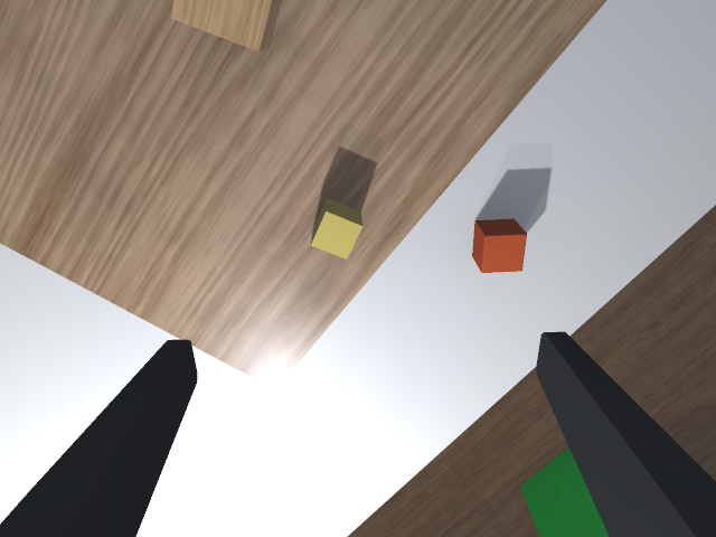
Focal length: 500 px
Query: From where this photo was taken, how far away is the block at column 337, row 228?
Result: Approx. 31.5 centimetres
Query: So how far is the block at column 337, row 228 from the spot at column 212, row 37?
Result: Approx. 13.3 centimetres
Query: Which is nearer to us in this shot, the spot at column 496, row 352 or the spot at column 130, row 10?
Result: The spot at column 130, row 10
Query: How far is the cube at column 499, row 245 from me, looking through this camera?
Result: Approx. 32.3 centimetres
Query: what is distance of the spot at column 631, row 119 to the camera
Result: Approx. 31.7 centimetres
Query: Is the spot at column 212, row 37 at a shallower depth than the spot at column 371, row 375? Return a boolean.
Result: True
